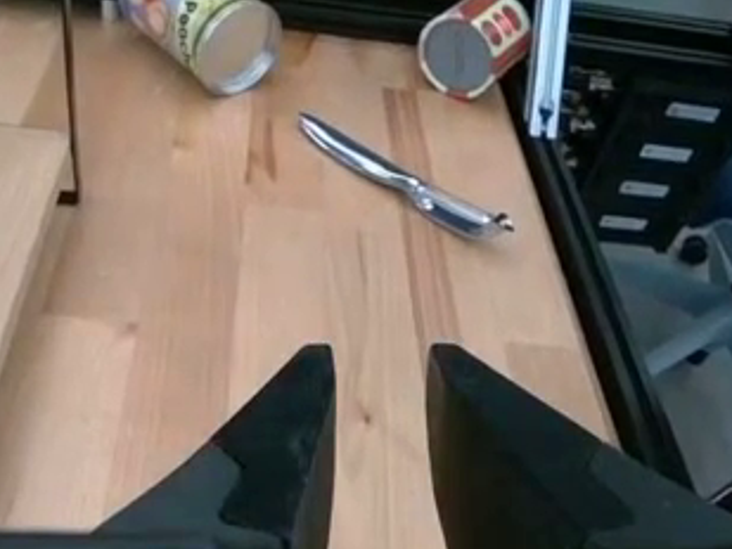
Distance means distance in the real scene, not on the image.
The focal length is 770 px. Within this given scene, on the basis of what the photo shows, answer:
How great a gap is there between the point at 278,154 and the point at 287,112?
0.050 meters

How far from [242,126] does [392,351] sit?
0.198 m

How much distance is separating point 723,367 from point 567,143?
110.8 centimetres

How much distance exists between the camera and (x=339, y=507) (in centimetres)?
32.8

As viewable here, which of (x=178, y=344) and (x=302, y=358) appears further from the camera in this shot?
(x=178, y=344)

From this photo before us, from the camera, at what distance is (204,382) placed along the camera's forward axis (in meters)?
0.358

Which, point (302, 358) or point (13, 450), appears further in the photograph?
point (13, 450)

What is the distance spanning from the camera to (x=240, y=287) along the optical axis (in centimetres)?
40.3

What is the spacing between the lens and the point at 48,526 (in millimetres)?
295

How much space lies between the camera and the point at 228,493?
64 mm

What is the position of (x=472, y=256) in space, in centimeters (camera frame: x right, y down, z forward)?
(6.1, -1.1, 45.6)

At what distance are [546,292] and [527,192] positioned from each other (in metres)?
0.091

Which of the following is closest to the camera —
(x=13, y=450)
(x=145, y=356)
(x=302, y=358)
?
(x=302, y=358)

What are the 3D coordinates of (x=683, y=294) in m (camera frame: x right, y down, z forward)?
(0.640, 0.039, 1.609)

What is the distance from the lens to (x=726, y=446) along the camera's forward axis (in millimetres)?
1487

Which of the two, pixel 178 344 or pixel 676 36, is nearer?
pixel 178 344

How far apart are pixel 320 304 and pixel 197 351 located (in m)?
0.072

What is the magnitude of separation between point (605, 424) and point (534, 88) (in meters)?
0.270

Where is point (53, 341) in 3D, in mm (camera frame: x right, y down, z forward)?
(-148, 32, 354)

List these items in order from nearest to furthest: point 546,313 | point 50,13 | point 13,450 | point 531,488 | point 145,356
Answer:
1. point 531,488
2. point 13,450
3. point 145,356
4. point 546,313
5. point 50,13

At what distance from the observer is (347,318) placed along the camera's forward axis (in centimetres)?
40.3

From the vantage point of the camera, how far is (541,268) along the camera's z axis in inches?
18.20

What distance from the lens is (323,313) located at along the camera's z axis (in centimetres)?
40.3
